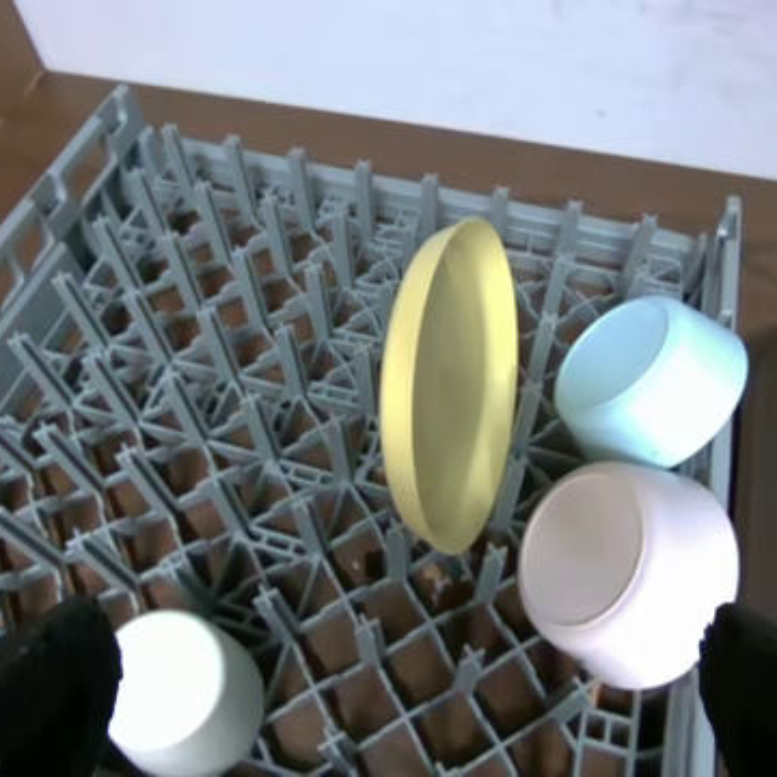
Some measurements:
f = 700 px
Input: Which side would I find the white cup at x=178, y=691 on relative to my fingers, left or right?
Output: Left
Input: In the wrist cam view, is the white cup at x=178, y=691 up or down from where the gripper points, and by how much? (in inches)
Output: Down by 6.9 in
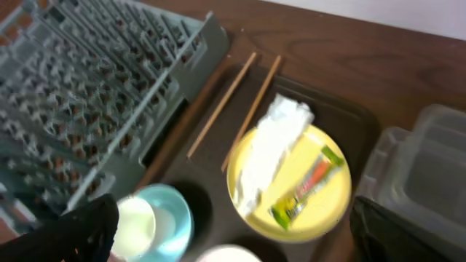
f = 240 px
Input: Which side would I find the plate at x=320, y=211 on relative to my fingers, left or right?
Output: Right
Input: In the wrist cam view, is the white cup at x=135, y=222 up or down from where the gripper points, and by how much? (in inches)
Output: Down by 6.9 in
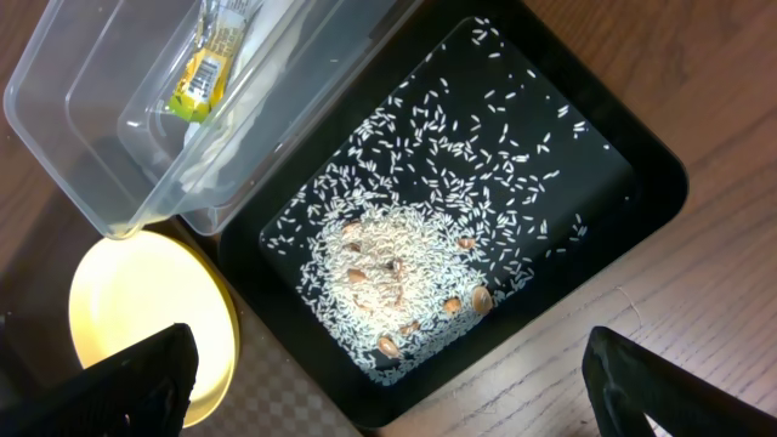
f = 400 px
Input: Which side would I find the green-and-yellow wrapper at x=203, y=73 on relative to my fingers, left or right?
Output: Left
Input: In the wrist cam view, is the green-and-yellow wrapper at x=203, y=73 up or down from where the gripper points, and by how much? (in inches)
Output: Up by 1.9 in
